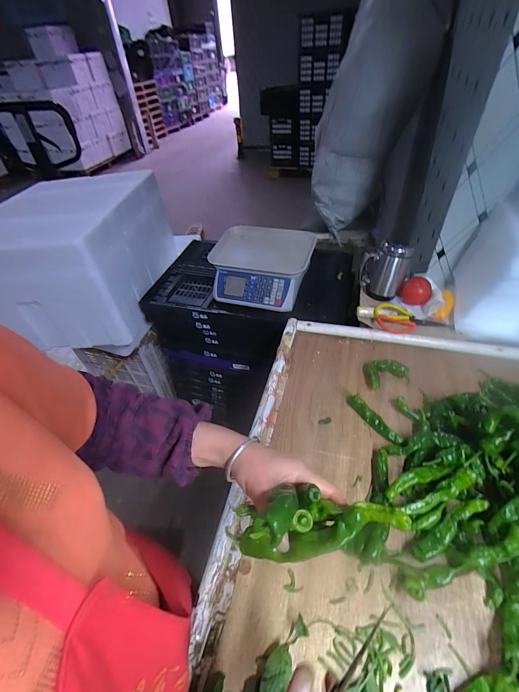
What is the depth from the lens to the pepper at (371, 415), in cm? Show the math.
Edges: (345, 392), (400, 445)
True span across the line of sight ≈ 14.3 cm
Apparent span = √((400 - 345)² + (445 - 392)²) = 76 px
Focal length ≈ 310 px
Distance from the camera = focal length · true span / apparent span = 310 · 14.3 / 76 = 58.3 cm
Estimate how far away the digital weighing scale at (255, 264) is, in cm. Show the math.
Edges: (207, 256), (312, 256)
True span across the line of sight ≈ 31.4 cm
Apparent span = 312 - 207 = 105 px
Distance from the camera = focal length · true span / apparent span = 310 · 31.4 / 105 = 92.7 cm
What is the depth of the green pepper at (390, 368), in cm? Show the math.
Edges: (365, 381), (408, 368)
True span across the line of sight ≈ 9.3 cm
Apparent span = √((408 - 365)² + (381 - 368)²) = 45 px
Distance from the camera = focal length · true span / apparent span = 310 · 9.3 / 45 = 64.1 cm
